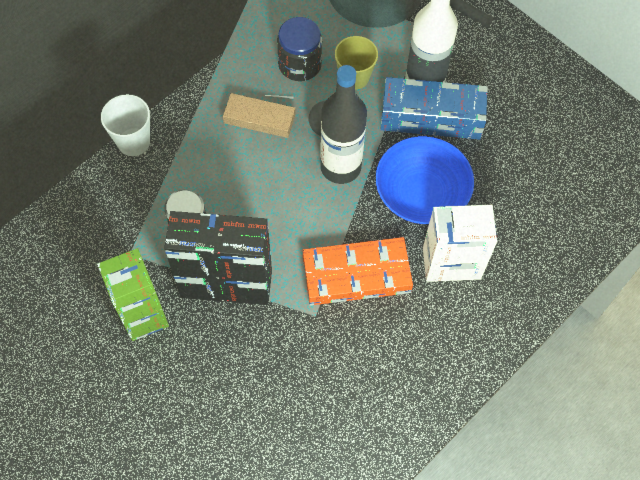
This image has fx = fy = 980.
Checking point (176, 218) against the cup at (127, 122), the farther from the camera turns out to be the cup at (127, 122).
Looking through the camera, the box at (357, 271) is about 168 cm away.
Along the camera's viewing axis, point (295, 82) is 188 cm out.
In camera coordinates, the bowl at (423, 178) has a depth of 180 cm.
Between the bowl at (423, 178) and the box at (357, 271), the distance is 24 cm.
